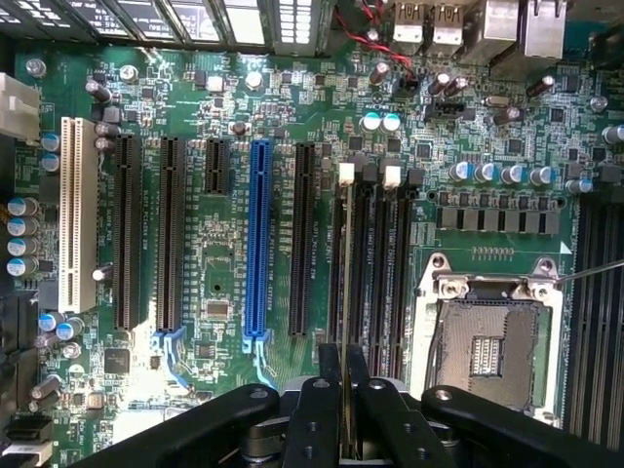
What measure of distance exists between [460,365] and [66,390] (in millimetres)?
194

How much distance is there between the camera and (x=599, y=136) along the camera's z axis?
0.627ft

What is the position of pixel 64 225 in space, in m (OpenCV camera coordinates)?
(-0.108, -0.006, 0.166)

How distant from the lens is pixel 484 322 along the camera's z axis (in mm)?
191

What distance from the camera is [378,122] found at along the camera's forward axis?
17.7cm

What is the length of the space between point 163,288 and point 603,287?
0.218 meters

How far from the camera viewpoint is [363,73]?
18.4cm

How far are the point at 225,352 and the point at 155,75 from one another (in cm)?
13.6

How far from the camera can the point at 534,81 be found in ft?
0.613

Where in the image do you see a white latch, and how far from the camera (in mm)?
(344, 175), 168 mm

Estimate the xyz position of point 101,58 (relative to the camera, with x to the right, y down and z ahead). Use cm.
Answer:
(-9.8, -8.4, 17.8)

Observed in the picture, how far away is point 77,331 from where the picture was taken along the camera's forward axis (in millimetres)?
178

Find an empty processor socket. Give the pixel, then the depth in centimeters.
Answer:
[485, 336], 19.1 centimeters

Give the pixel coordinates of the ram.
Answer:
(346,274)

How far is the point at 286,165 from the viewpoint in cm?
18.5

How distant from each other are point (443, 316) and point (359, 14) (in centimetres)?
14.5

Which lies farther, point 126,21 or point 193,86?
point 193,86

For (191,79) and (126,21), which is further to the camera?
(191,79)

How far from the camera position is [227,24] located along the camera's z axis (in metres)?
0.158
